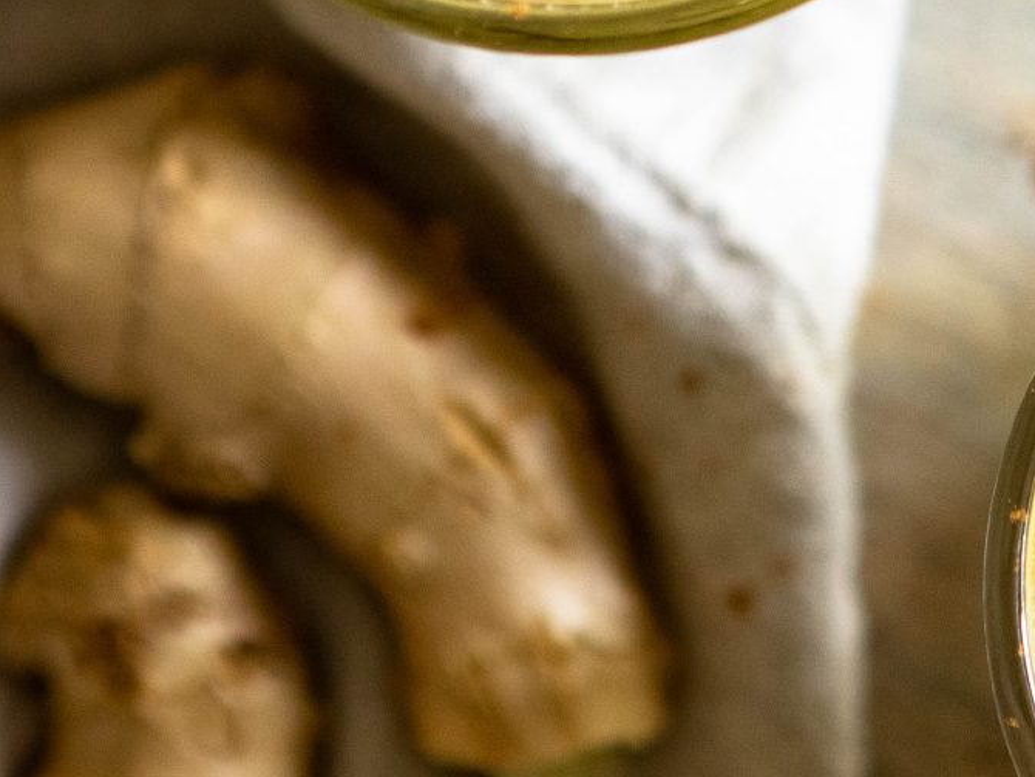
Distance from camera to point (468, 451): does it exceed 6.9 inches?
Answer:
yes
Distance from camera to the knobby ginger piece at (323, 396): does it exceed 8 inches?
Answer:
yes
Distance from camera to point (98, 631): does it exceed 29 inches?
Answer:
no
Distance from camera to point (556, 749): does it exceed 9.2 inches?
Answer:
yes
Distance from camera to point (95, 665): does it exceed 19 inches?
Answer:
no
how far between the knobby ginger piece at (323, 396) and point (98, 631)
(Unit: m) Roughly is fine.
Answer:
0.03
